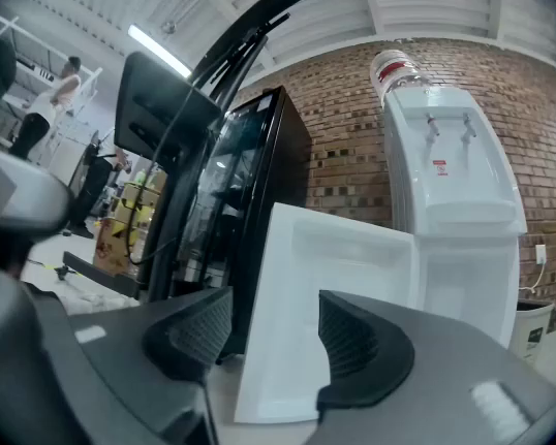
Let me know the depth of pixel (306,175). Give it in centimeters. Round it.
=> Approximately 77cm
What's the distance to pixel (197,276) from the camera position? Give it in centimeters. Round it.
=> Approximately 47cm
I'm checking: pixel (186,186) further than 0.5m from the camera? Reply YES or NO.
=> NO
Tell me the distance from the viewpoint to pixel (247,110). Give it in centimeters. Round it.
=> Approximately 61cm
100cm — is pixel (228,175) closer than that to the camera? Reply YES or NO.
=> YES
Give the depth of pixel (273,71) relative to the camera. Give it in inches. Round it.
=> Approximately 57in
